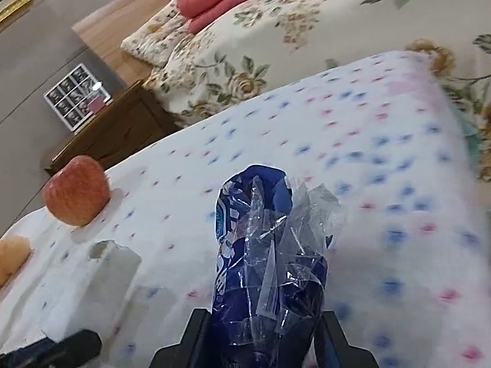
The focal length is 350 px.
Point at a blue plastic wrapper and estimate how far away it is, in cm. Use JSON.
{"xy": [273, 236], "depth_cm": 11.6}
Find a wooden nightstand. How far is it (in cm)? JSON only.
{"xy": [133, 120], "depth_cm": 132.4}
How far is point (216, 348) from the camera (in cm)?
10.8
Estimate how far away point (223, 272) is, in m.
0.12
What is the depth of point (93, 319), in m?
0.19
